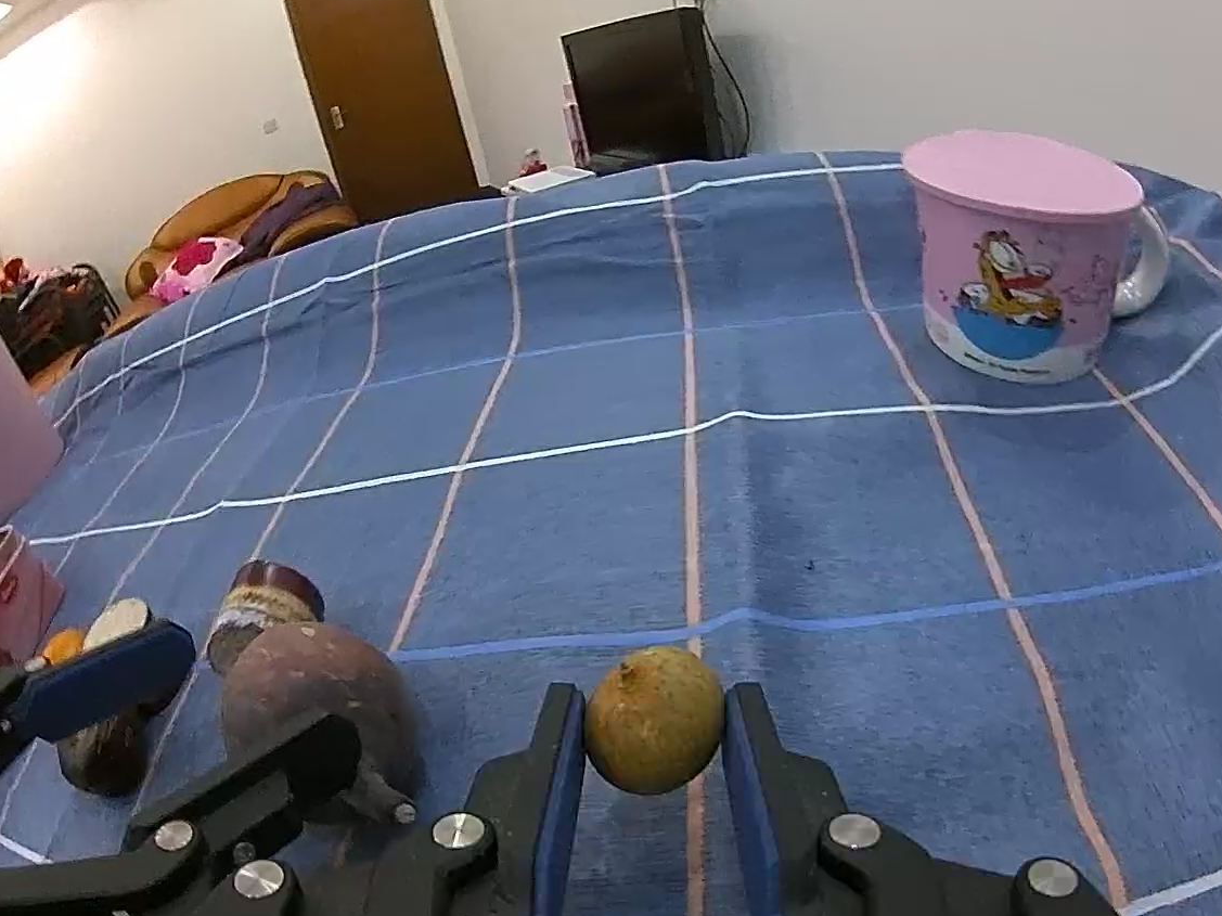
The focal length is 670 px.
1. bigger irl: the cartoon mug or the small round yellow-brown fruit at (x=654, y=715)?
1: the small round yellow-brown fruit
2: the cartoon mug
2
2. which way does the television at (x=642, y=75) need to move to get to the blue cloth at (x=408, y=383)? left or right?
1: left
2: right
1
3. The small round yellow-brown fruit at (x=654, y=715) is the target. Does the television need to go farther from the camera or closer to it to reach it? Pick one.
1: closer
2: farther
1
4. From the camera's view, compared with the blue cloth at (x=408, y=383), is the small round yellow-brown fruit at (x=654, y=715) right or left?
1: right
2: left
1
5. For the blue cloth at (x=408, y=383), the stationary target, which direction must the cartoon mug be moved horizontally in the image?
1: left
2: right
1
